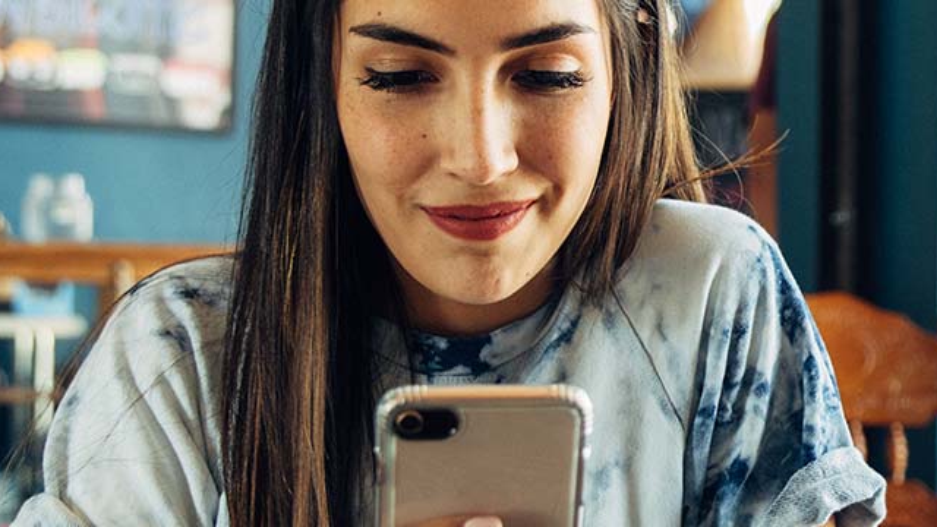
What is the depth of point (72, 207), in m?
4.277
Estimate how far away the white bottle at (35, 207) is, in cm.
435.9
